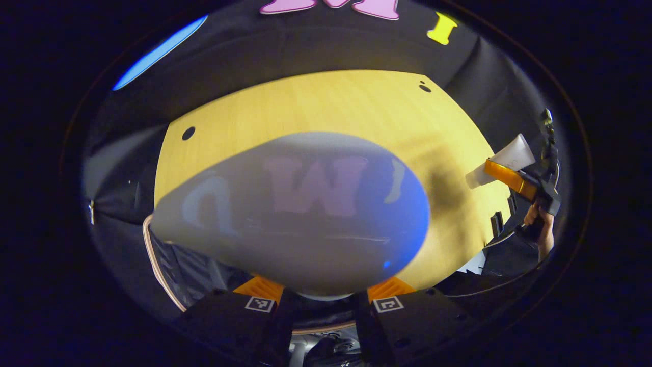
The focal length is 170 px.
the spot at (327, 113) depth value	38 cm
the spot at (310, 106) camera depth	39 cm
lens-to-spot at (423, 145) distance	36 cm
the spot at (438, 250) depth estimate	27 cm
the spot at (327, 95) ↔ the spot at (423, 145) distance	31 cm
